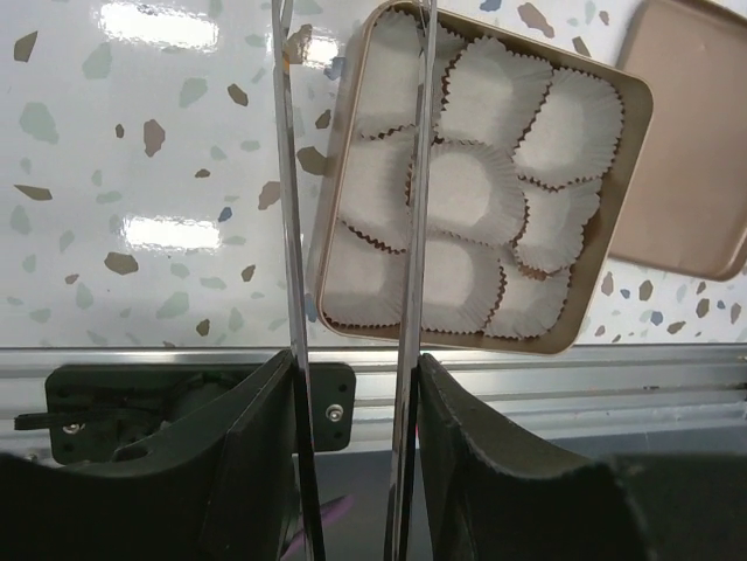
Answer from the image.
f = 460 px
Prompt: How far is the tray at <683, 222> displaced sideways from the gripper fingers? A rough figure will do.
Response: Right by 26 cm

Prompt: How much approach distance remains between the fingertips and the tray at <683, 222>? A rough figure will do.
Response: About 20 cm

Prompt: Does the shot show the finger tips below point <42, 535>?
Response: No

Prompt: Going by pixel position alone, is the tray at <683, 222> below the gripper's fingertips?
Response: No

